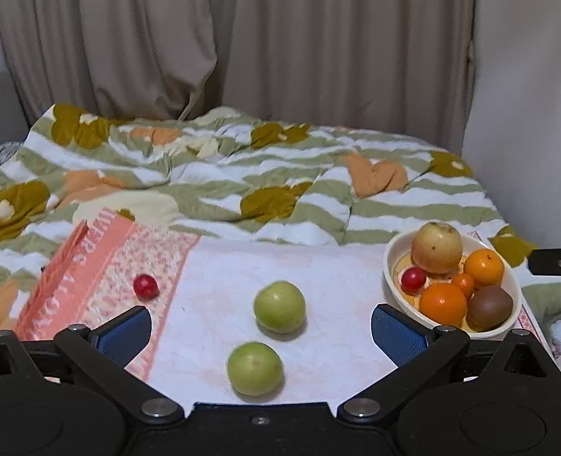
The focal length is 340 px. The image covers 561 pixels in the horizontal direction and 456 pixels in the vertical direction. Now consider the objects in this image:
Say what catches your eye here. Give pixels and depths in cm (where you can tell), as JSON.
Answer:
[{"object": "towel", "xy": [215, 278], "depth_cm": 42.8}, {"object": "small red fruit", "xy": [146, 286], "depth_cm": 38.4}, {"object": "yellow apple", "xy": [437, 248], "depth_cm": 40.8}, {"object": "cream bowl", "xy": [392, 278]}, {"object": "kiwi", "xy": [490, 308], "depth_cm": 34.3}, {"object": "green-striped flowered quilt", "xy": [215, 177], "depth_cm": 96.5}]

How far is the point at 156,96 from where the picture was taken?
1.322m

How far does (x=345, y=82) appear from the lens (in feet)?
4.465

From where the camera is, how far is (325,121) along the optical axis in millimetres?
1494

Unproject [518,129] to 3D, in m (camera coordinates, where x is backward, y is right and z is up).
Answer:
(-0.944, 0.826, 0.337)

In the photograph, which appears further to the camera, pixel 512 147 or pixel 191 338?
pixel 512 147

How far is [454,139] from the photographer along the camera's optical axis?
1379mm

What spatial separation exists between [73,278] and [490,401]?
47.9 centimetres

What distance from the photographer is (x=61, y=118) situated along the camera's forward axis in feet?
3.247

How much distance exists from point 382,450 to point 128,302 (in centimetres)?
39.5

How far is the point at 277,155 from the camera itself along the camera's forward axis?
111.6 cm

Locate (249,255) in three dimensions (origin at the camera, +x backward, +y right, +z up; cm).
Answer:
(-46.7, -4.2, -3.7)

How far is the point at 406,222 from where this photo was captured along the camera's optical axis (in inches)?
34.29

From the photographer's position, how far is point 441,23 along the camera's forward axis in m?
1.159

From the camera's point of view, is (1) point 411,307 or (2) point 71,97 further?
(2) point 71,97

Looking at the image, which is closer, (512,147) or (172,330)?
(172,330)

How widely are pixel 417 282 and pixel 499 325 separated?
12.1 centimetres

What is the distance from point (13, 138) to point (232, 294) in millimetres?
1528
